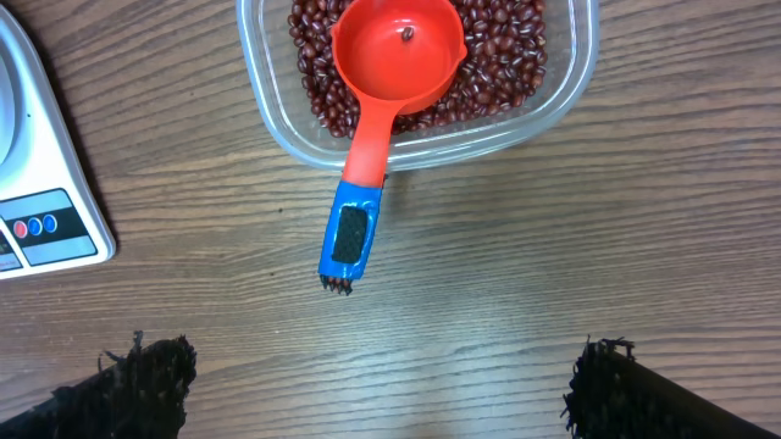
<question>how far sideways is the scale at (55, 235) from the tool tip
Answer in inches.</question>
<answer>left by 10.1 in</answer>
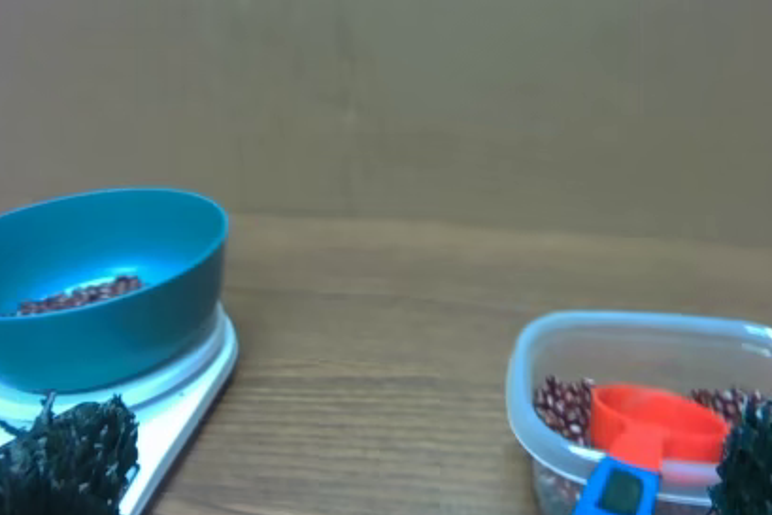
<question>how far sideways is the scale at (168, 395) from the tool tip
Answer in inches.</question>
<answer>left by 6.2 in</answer>
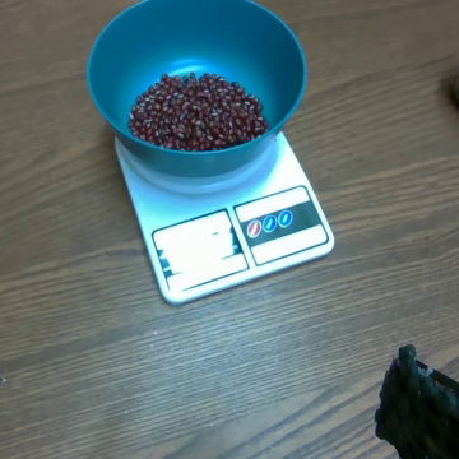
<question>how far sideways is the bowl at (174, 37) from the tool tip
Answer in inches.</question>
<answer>left by 0.7 in</answer>
